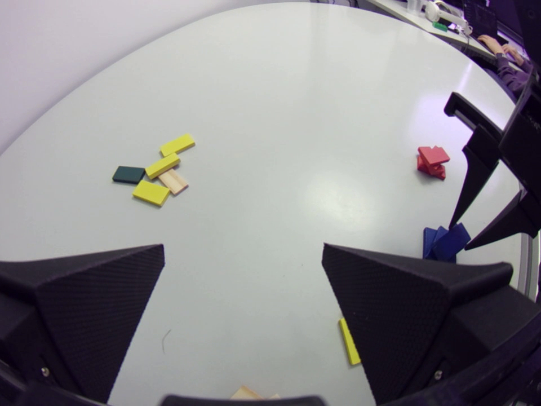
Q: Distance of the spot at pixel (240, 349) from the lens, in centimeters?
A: 18.0
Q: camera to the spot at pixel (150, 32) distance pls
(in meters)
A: 0.518
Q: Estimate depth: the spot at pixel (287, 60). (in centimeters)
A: 42.4
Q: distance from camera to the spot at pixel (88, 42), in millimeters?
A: 392
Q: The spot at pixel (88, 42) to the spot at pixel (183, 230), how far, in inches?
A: 21.2
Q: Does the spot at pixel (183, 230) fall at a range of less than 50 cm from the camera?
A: Yes
